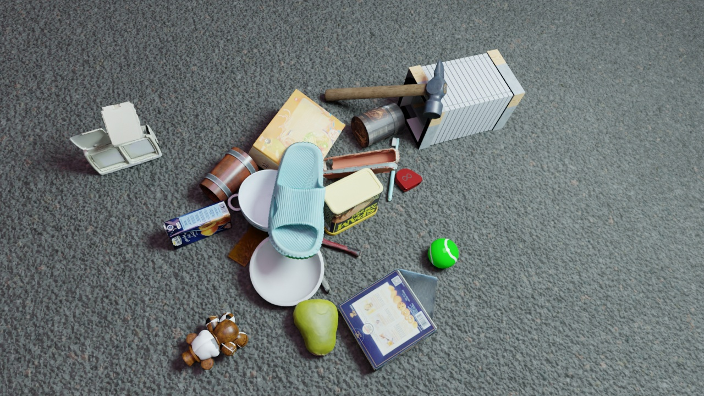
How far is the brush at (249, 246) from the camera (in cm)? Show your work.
Edge pixels: (258, 229), (235, 262)
Physical size parallel to the image plane: about 8.5 cm
Size in pixels = sqrt((258 - 235)^2 + (262 - 229)^2) = 40 px
Focal length: about 500 px
Distance = focal length * physical size / size in pixels = 500 * 8.5 / 40 = 106.2 cm
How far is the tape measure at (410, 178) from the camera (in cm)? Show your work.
Edge pixels: (400, 189), (419, 174)
Physical size parallel to the image plane: about 5.8 cm
Size in pixels = sqrt((419 - 400)^2 + (189 - 174)^2) = 24 px
Distance = focal length * physical size / size in pixels = 500 * 5.8 / 24 = 120.8 cm
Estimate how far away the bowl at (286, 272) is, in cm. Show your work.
Edge pixels: (249, 271), (324, 271)
Physical size parallel to the image plane: about 15.4 cm
Size in pixels = 324 - 249 = 75 px
Distance = focal length * physical size / size in pixels = 500 * 15.4 / 75 = 102.7 cm
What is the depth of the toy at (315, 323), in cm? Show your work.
Edge pixels: (315, 298), (315, 355)
Physical size parallel to the image plane: about 11.1 cm
Size in pixels = 355 - 298 = 57 px
Distance = focal length * physical size / size in pixels = 500 * 11.1 / 57 = 97.4 cm
